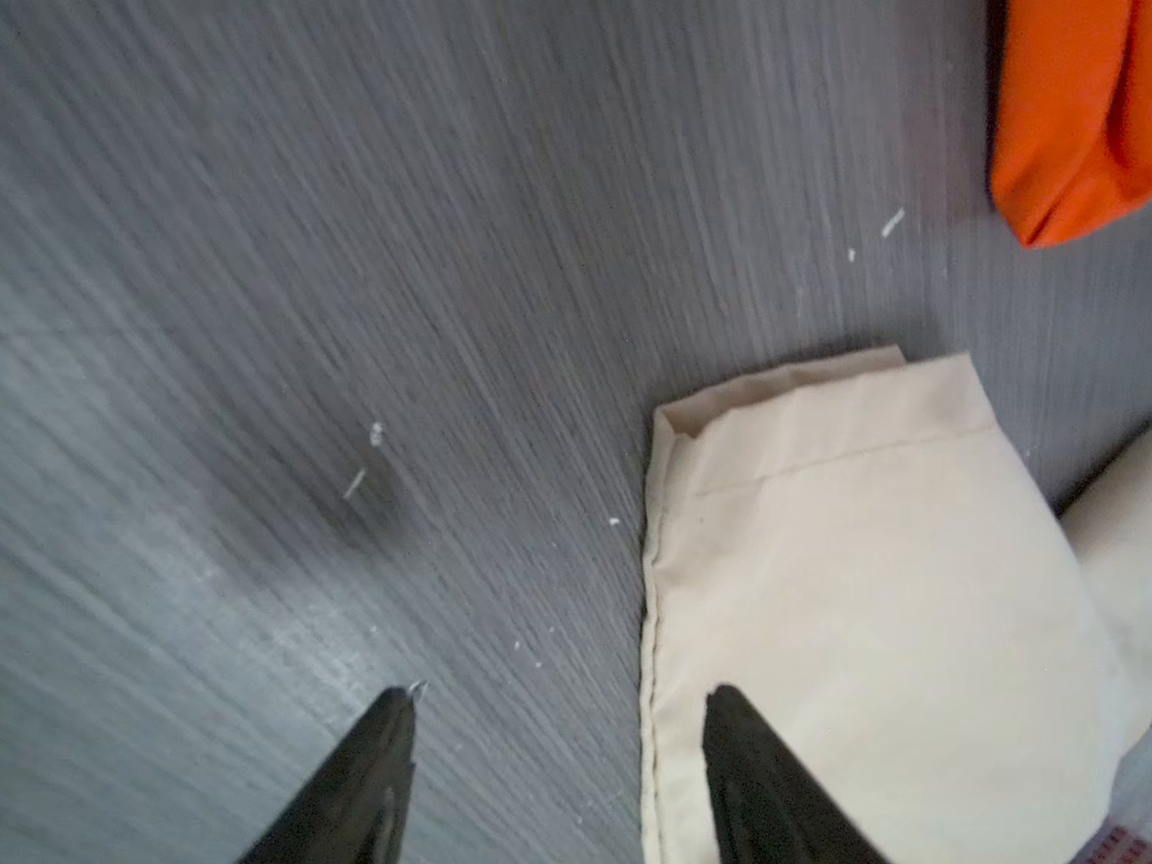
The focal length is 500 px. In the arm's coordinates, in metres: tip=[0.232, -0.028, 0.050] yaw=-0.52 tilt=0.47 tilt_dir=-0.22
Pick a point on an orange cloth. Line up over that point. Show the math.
Orange cloth: pixel (1129, 79)
Going straight down, the gripper lands at: (477, 595)
Offset right in the picture ≈ 0.182 m
Offset up in the picture ≈ 0.120 m
Picture right, in the arm's axes = (cos(yaw), sin(yaw)) = (cos(-0.52), sin(-0.52)) = (0.868, -0.497)
Picture up, in the arm's axes = (-sin(yaw), cos(yaw)) = (0.497, 0.868)
Move = offset right × picture right + offset up × picture up = 0.182 × (0.868, -0.497) + 0.120 × (0.497, 0.868) = (0.218, 0.014) m
Goal = tip + move = (0.232, -0.028) + (0.218, 0.014) = (0.450, -0.014) m
Distance to move = √(0.218² + 0.014²) = 0.218 m
Lined up before moving (within 0.02 m)? 0.218 ≥ 0.02, so no
